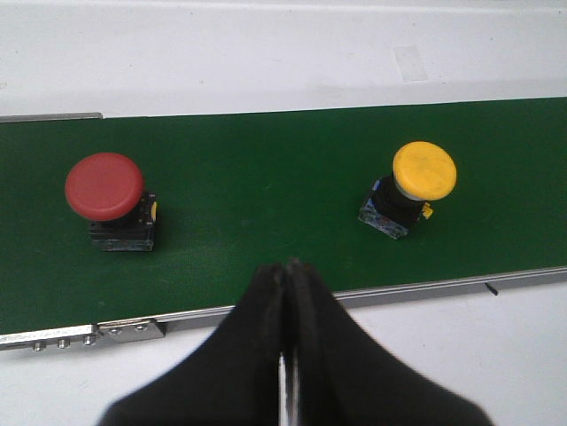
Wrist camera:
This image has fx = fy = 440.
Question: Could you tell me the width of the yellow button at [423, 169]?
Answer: 36 millimeters.

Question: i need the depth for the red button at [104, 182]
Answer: 241 millimeters.

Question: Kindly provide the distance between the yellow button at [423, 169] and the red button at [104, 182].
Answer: 180 millimeters.

